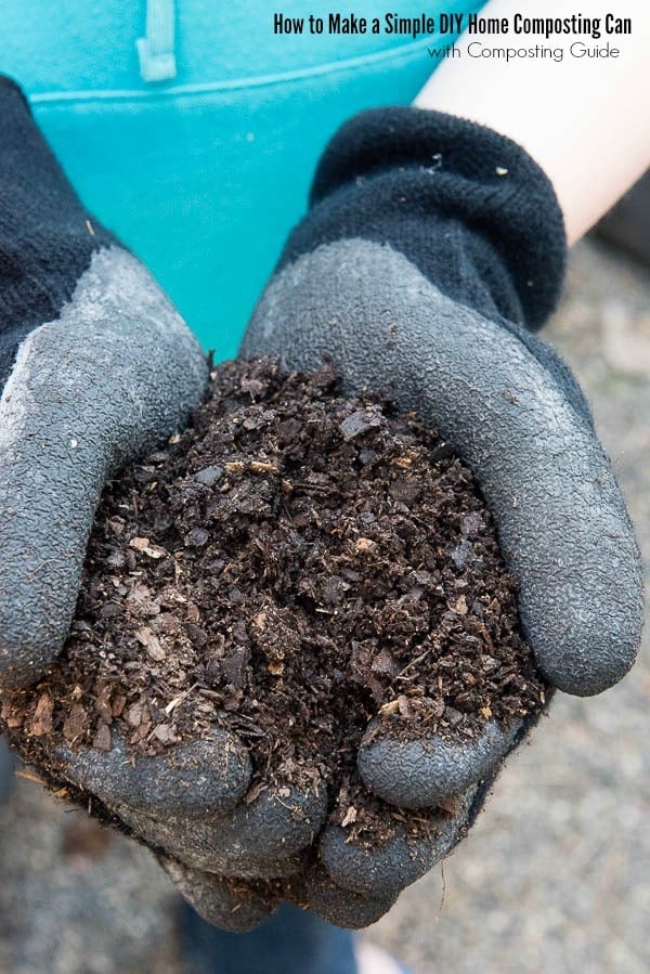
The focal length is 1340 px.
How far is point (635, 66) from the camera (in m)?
0.44
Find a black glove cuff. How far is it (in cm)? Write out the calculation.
Location: (443, 205)
Endpoints: (324, 153), (564, 259)
Apparent size = √((564 − 324)² + (259 − 153)²) = 262 px
Physical size ≈ 8.5 cm
Distance = focal length × physical size / apparent size = 1340 × 8.5 / 262 = 43.5 cm
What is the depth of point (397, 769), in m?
0.35
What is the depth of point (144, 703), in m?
0.35
